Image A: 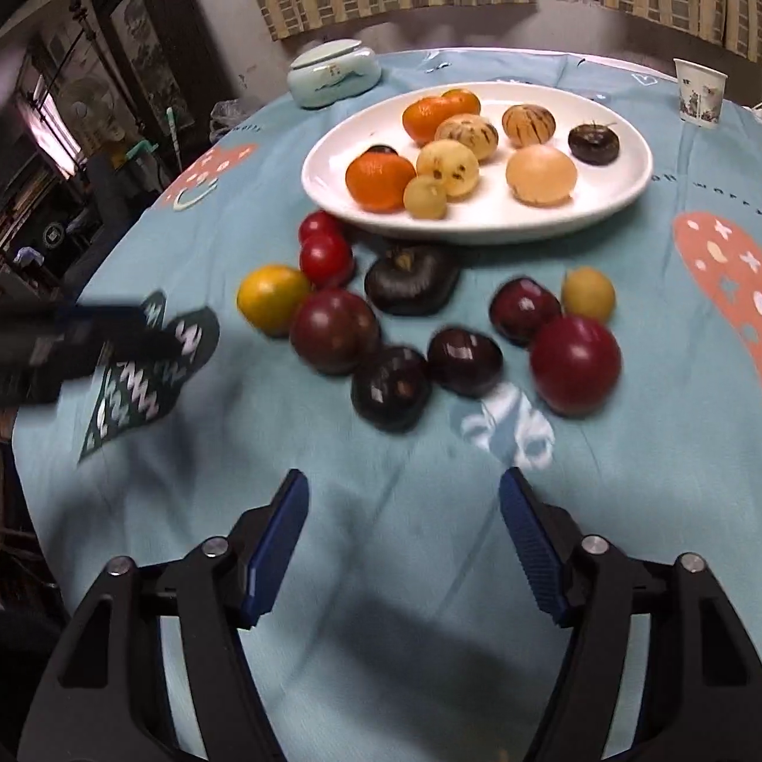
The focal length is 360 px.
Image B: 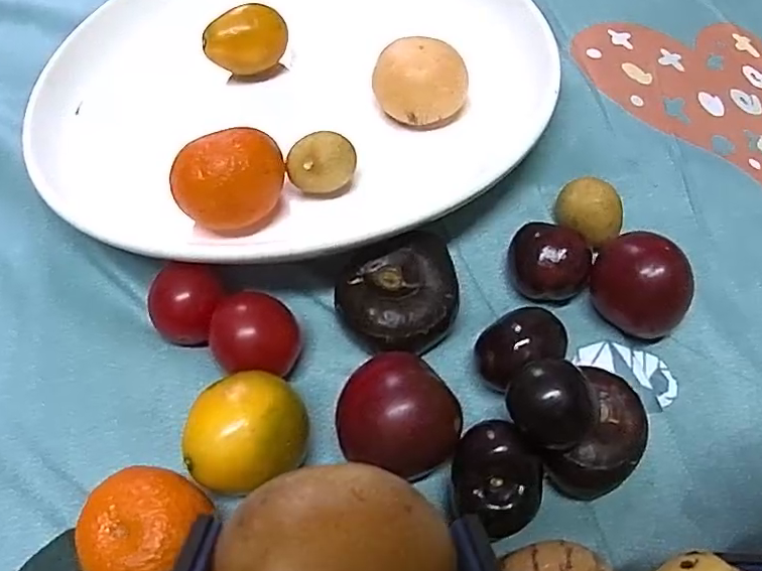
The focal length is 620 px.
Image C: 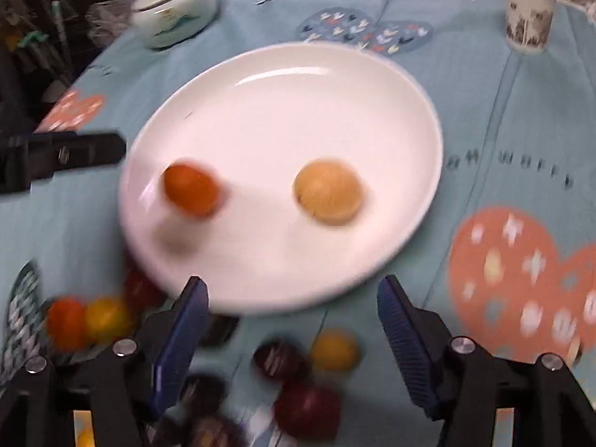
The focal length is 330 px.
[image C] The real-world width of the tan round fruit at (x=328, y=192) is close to 4.7 cm.
